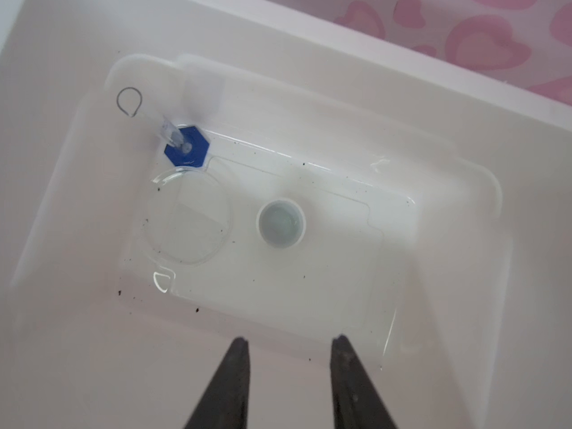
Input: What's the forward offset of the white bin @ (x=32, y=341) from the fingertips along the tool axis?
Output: 69 millimeters
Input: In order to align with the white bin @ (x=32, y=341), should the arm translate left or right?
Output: left
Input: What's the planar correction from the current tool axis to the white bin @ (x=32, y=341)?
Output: left: 161 millimeters / down: 84 millimeters
